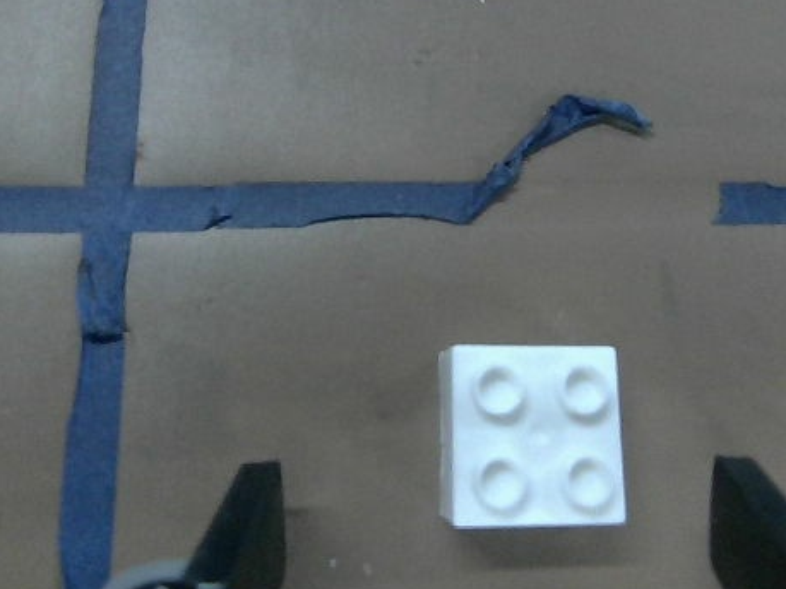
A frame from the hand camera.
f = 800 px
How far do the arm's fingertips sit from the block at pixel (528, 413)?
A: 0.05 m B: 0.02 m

B

